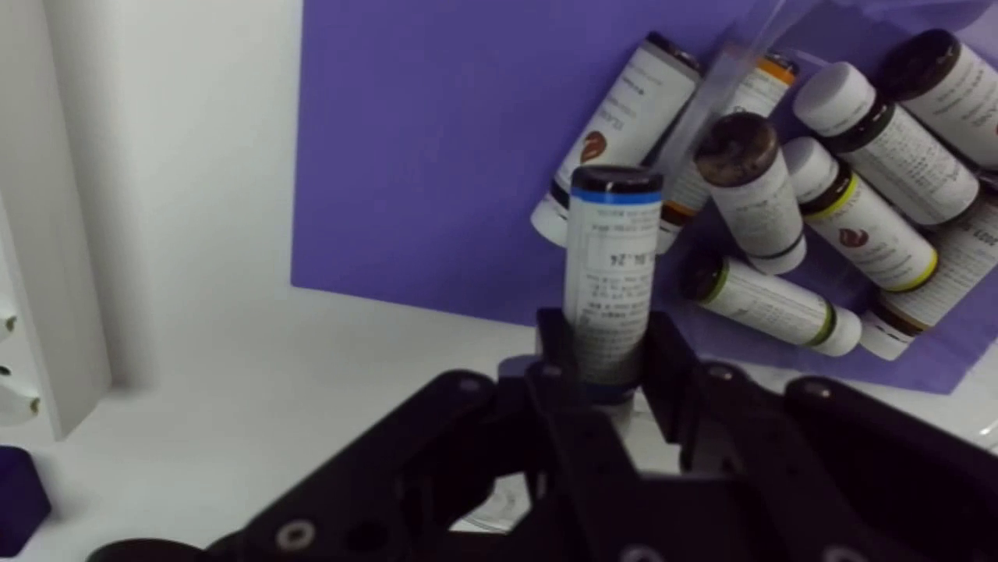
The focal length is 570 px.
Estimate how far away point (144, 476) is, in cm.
31.0
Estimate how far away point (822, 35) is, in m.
0.20
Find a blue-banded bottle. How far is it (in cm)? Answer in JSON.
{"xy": [613, 268], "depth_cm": 14.8}
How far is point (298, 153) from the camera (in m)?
0.22
